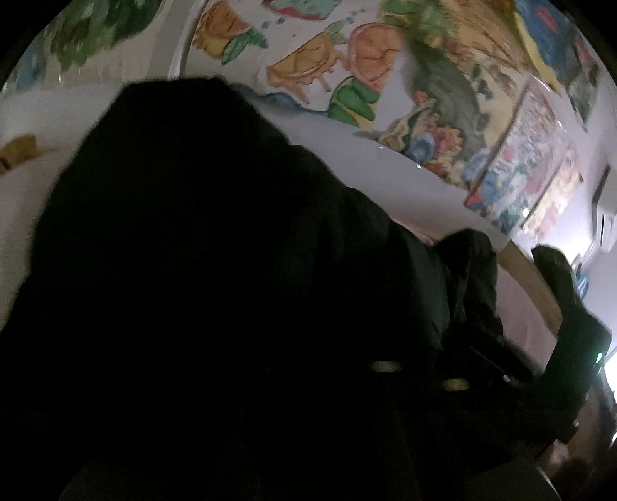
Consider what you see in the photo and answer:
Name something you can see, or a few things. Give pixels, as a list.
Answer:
- white air conditioner [606,216]

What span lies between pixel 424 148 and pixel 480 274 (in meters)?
0.216

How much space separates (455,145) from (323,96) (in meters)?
0.245

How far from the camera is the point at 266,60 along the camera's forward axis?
0.205 metres

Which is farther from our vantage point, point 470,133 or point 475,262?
point 470,133

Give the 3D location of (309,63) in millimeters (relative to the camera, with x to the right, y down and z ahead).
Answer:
(0, -237, 216)

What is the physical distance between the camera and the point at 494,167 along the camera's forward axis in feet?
1.151

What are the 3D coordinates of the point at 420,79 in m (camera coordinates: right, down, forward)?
(0.160, -0.256, 0.240)

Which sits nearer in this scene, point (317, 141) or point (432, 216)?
point (317, 141)

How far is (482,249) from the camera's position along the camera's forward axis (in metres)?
0.268

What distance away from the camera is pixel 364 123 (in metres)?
0.288

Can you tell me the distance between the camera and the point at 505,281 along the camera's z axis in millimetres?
339

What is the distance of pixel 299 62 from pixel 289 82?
0.100 feet

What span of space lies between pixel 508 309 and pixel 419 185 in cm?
27.0

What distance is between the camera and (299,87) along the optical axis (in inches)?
9.32

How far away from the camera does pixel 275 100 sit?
246 millimetres

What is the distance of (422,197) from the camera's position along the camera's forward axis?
0.391m

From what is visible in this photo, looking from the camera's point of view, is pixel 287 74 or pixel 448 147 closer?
pixel 287 74
